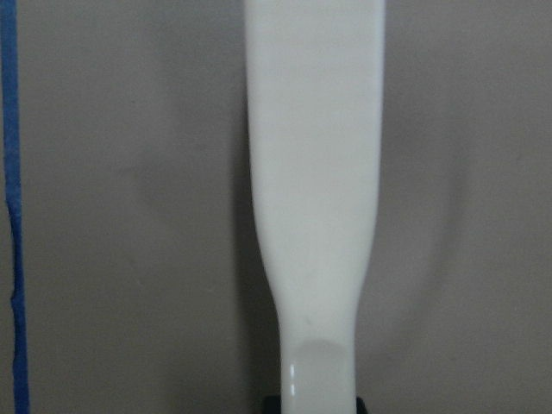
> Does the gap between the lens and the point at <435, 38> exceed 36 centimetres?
no
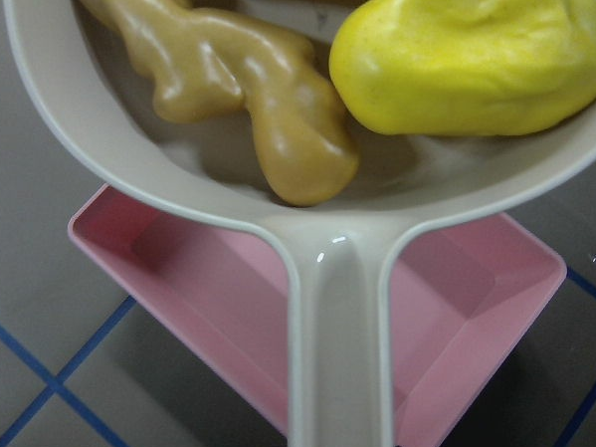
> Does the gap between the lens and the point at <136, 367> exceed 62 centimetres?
no
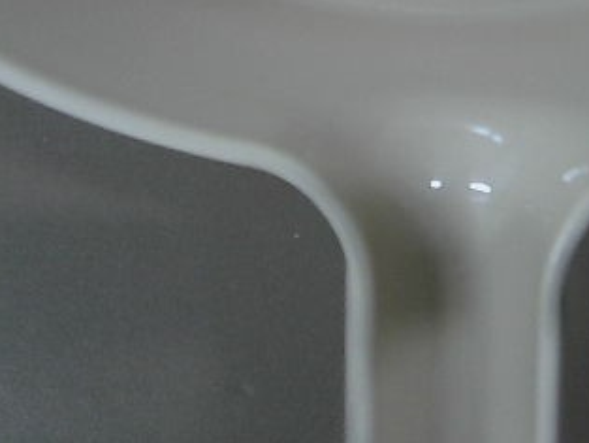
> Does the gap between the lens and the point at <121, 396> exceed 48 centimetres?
no
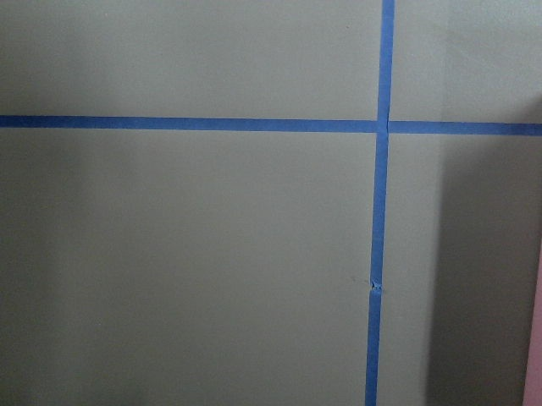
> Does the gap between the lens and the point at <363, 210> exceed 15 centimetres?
yes
